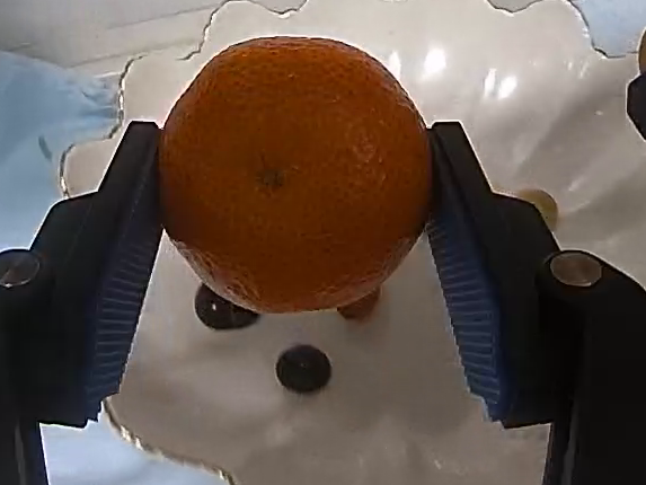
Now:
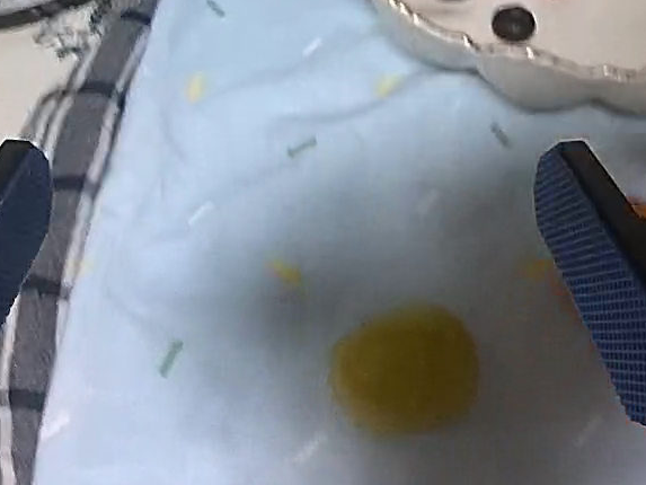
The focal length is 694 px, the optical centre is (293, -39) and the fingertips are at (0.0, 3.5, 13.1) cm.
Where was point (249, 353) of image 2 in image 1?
out of view
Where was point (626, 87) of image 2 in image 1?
out of view
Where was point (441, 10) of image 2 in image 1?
[213, 345]
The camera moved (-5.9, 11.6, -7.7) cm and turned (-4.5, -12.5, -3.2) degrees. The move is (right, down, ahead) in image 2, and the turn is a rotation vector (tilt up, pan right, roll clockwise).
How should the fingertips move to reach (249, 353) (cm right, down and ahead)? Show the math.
Match in image 1: out of view, so can't triangulate
Estimated depth ≈ 22.9 cm
Right of the camera ≈ -1.6 cm
Down from the camera ≈ 14.6 cm
Offset = (right, down, depth) - fingertips = (-1.6, 14.6, 22.9) - (0.0, 3.5, 13.1) = (-1.6, 11.1, 9.8) cm
Would closing now pinch that exact spot? no
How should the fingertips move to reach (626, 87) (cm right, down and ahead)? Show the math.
Match in image 1: out of view, so can't triangulate
Estimated depth ≈ 24.3 cm
Right of the camera ≈ 12.9 cm
Down from the camera ≈ 4.9 cm
Offset = (right, down, depth) - fingertips = (12.9, 4.9, 24.3) - (0.0, 3.5, 13.1) = (12.9, 1.4, 11.2) cm
Would closing now pinch that exact spot? no
